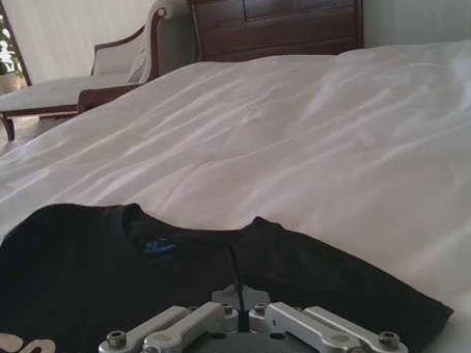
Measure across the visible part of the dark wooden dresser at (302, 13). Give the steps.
Physical span: about 112.8 cm
Edges: (195, 22), (362, 8)
Span in the image = sqrt((362 - 195)^2 + (22 - 8)^2) = 168 px
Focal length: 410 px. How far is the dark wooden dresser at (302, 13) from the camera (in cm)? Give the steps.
Distance from the camera = focal length * physical span / span in the image = 410 * 112.8 / 168 = 275.3 cm
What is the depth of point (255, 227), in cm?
40.4
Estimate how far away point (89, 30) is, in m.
3.72
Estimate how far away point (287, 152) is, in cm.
58.7
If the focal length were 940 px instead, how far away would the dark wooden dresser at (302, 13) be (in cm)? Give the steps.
Distance from the camera = focal length * physical span / span in the image = 940 * 112.8 / 168 = 631.1 cm
